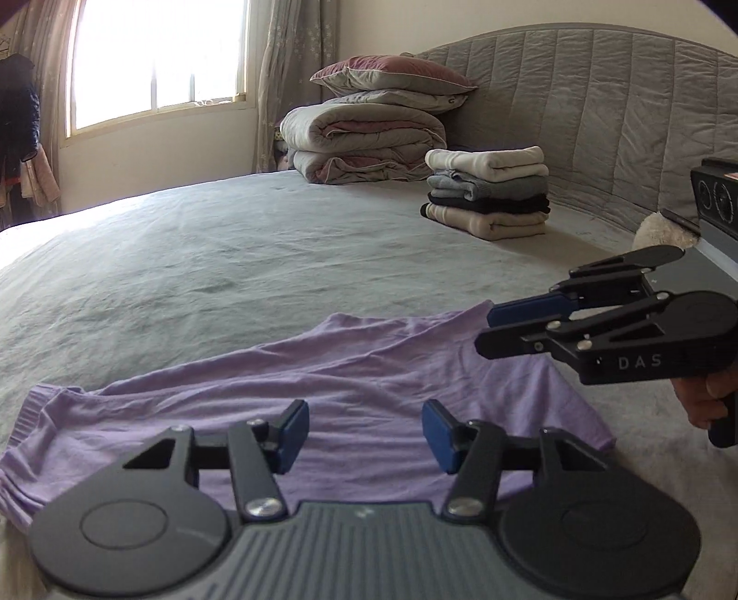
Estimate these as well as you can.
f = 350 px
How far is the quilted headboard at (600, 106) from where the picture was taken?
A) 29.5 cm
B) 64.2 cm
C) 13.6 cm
B)
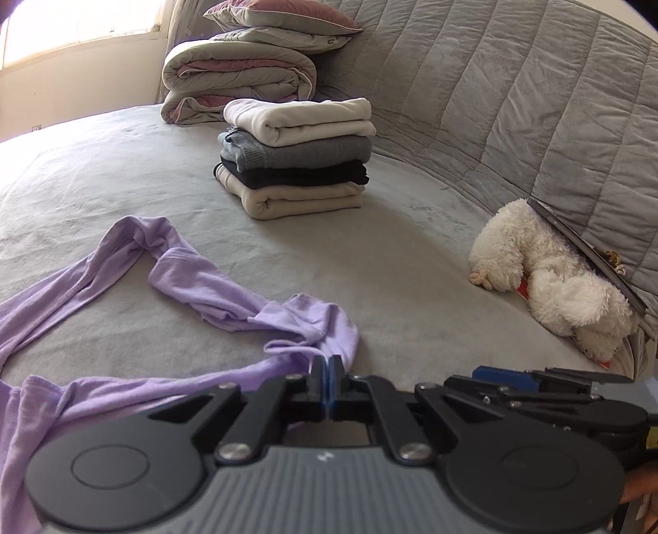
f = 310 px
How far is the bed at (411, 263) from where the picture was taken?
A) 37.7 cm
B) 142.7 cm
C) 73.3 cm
A)
